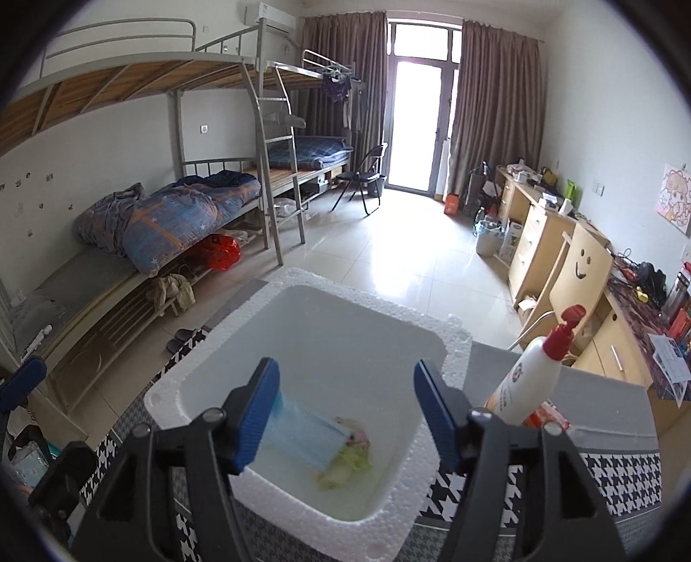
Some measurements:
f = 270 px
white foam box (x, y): x=436, y=342
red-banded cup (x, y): Red-banded cup not found.
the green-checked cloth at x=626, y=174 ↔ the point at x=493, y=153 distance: No green-checked cloth in view.
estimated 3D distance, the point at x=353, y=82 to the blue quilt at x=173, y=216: 2.68 meters.
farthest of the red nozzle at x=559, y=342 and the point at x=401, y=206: The point at x=401, y=206.
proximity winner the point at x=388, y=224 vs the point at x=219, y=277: The point at x=219, y=277.
